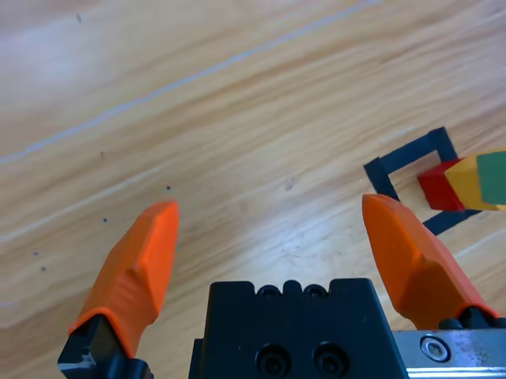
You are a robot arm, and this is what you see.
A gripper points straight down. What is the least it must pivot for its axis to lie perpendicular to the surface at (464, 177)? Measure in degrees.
About 90 deg
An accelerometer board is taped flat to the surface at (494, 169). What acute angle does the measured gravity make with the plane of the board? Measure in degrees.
About 6 deg
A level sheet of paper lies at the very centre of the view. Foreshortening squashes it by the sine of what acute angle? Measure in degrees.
About 84 deg
